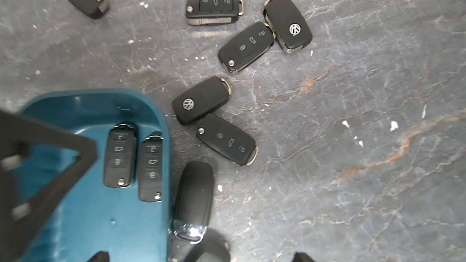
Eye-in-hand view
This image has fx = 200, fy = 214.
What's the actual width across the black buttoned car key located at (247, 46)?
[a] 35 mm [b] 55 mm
a
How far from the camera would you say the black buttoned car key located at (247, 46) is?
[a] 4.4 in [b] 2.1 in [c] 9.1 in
c
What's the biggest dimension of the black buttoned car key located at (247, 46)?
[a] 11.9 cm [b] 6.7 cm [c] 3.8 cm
b
